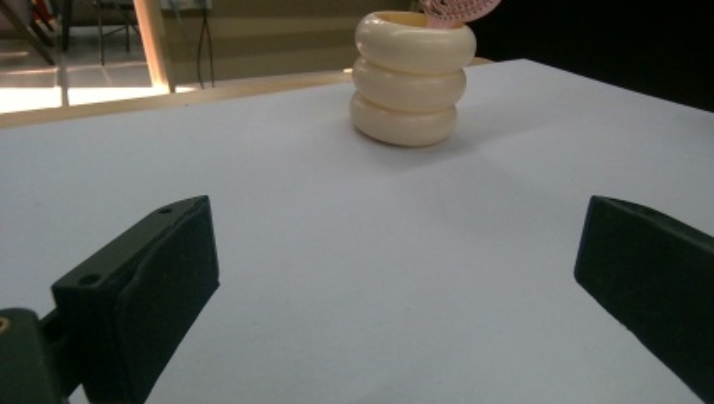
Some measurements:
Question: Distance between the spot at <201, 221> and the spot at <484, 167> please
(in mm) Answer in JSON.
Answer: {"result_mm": 269}

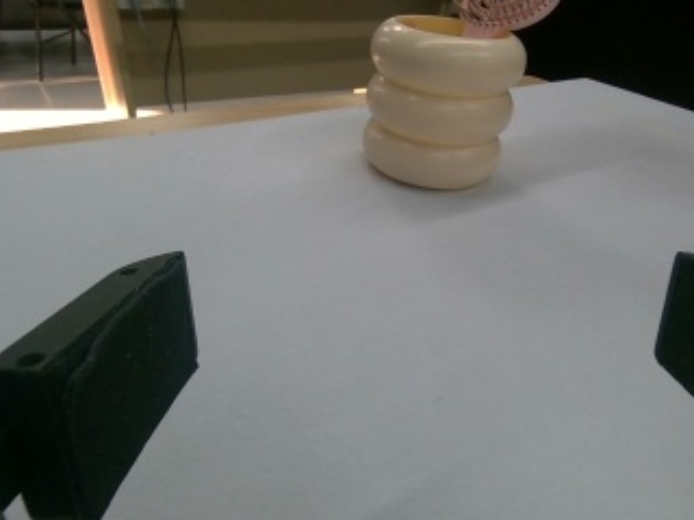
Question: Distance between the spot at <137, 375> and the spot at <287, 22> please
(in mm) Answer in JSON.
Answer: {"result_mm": 1589}

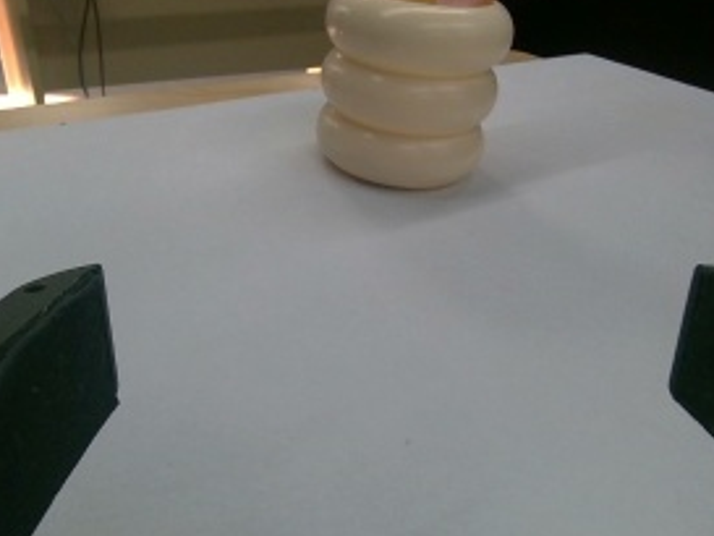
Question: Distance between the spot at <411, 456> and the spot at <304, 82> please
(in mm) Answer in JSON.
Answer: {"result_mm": 418}

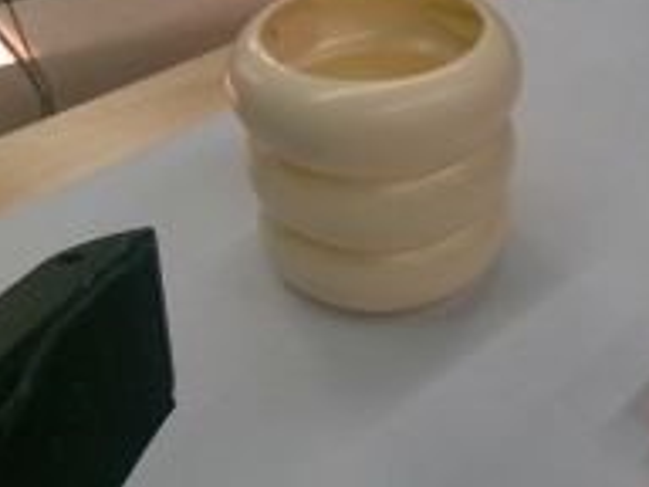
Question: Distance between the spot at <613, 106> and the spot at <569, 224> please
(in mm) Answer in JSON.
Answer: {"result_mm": 101}

